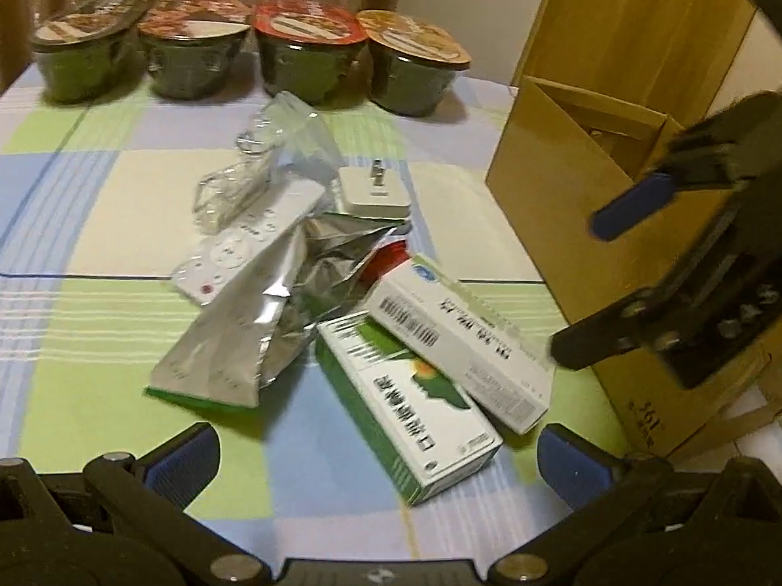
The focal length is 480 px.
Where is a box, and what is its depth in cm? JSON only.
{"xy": [423, 428], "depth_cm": 24.7}
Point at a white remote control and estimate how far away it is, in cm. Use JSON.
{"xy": [220, 257], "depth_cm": 32.9}
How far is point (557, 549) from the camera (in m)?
0.062
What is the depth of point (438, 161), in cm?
50.6
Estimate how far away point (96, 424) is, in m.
0.232
